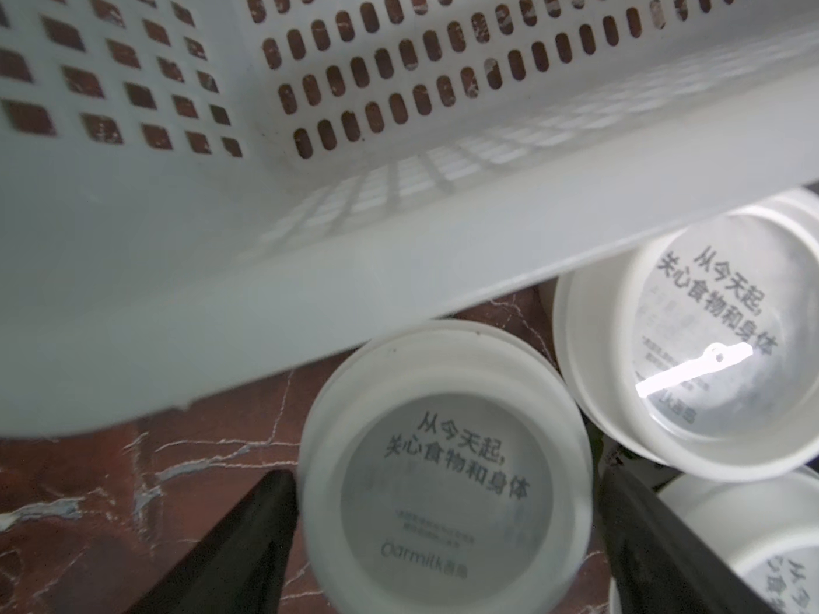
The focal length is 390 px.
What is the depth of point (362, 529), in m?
0.092
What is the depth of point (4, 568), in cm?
16.2
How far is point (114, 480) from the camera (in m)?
0.161
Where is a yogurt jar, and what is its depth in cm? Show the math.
Location: (445, 466)
Opposite edges: (298, 467), (591, 467)
Span in the image = 591 - 298 = 293 px
Real span: about 6.5 cm
Distance = focal length * real span / span in the image = 390 * 6.5 / 293 = 8.7 cm
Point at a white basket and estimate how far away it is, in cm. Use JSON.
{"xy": [57, 320], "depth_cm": 5.7}
